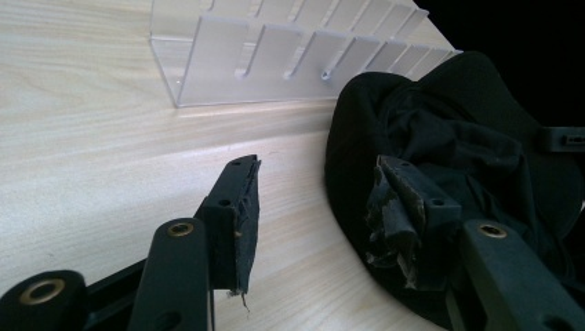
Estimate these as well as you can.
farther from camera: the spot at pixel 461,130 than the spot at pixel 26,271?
Yes.
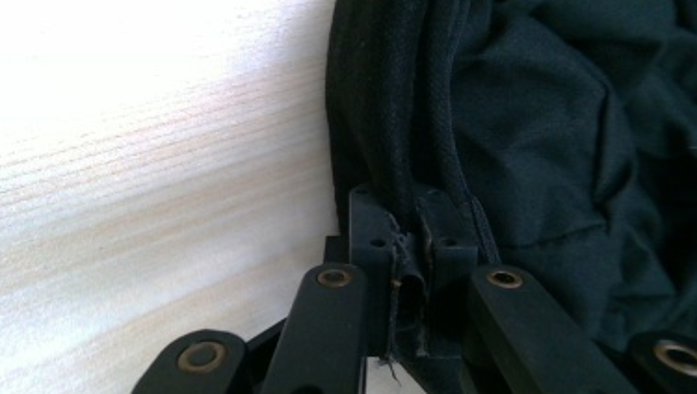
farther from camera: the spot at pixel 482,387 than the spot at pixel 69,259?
No.
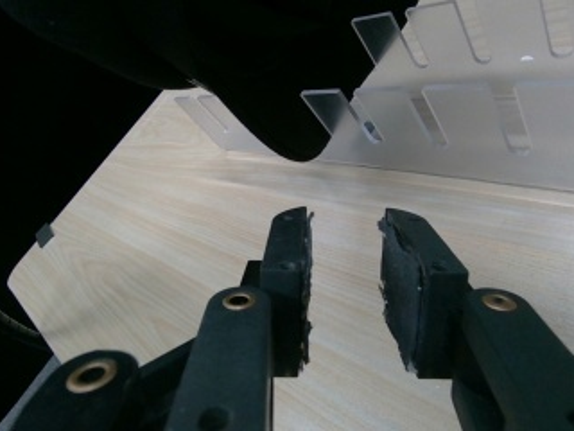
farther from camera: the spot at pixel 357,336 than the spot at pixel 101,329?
No.
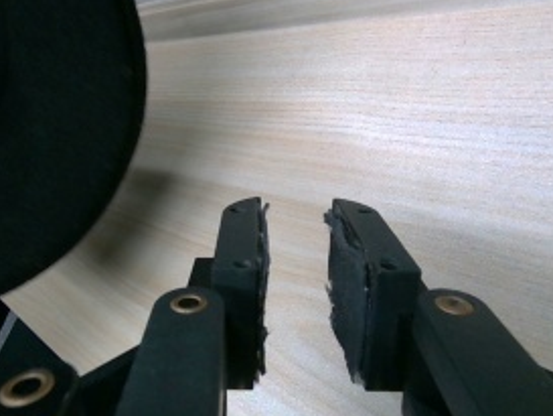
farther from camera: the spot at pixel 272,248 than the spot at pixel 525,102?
Yes.
